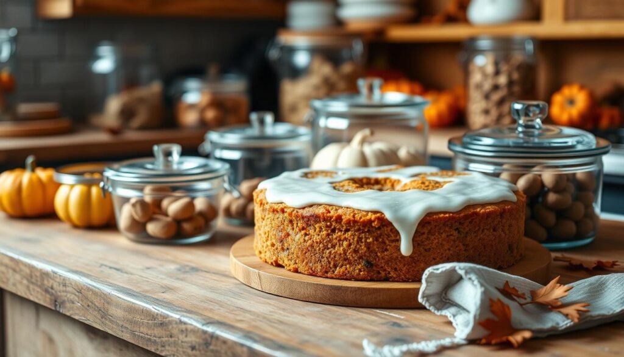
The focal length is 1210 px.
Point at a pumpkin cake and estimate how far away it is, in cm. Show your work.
Location: (387, 223)
Edge pixels: (256, 223), (523, 221)
Size in the image = sqrt((523 - 256)**2 + (223 - 221)**2) = 267 px
Real size ~ 22.7 cm
Distance = focal length * real size / size in the image = 1210 * 22.7 / 267 = 102.9 cm
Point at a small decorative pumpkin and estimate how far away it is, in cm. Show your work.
Location: (365, 154)
Edge pixels: (312, 158), (420, 155)
Size in the image = sqrt((420 - 312)**2 + (158 - 155)**2) = 108 px
Real size ~ 11.1 cm
Distance = focal length * real size / size in the image = 1210 * 11.1 / 108 = 124.4 cm
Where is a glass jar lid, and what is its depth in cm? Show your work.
Location: (529, 137)
Edge pixels: (451, 138), (609, 143)
Size in the image = sqrt((609 - 451)**2 + (143 - 138)**2) = 158 px
Real size ~ 15.1 cm
Distance = focal length * real size / size in the image = 1210 * 15.1 / 158 = 115.6 cm
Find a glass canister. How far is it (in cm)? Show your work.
Location: (542, 173)
Edge pixels: (490, 127), (598, 221)
Size in the image = sqrt((598 - 490)**2 + (221 - 127)**2) = 143 px
Real size ~ 13.7 cm
Distance = focal length * real size / size in the image = 1210 * 13.7 / 143 = 115.9 cm
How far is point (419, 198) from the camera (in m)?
1.02
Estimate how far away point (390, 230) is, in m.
1.00
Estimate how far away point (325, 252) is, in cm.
102.0
